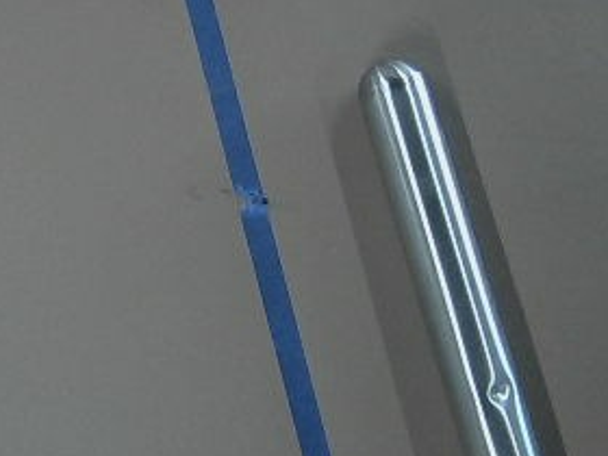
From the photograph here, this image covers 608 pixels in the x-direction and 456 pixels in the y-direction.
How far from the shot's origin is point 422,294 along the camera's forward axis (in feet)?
1.187

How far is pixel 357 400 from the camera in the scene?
372mm

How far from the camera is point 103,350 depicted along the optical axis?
0.362 meters

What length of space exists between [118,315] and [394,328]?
0.325ft

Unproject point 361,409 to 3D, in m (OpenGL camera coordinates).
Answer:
(0.020, -0.065, -0.372)

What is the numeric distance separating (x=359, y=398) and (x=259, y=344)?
4.0 centimetres

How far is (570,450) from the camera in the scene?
38.0 centimetres

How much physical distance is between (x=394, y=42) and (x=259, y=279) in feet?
0.323

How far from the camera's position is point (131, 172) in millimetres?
362

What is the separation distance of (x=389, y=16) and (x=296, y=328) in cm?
11.8

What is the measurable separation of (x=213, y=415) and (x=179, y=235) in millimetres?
66

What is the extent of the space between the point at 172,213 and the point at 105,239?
1.03 inches

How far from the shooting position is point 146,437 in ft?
1.195

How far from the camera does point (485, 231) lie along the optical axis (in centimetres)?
37.5

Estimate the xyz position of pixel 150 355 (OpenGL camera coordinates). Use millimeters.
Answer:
(-55, -46, -364)

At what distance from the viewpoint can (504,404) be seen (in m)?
0.358

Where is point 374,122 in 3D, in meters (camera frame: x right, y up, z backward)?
(0.024, 0.037, -0.359)

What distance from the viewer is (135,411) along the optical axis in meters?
0.364
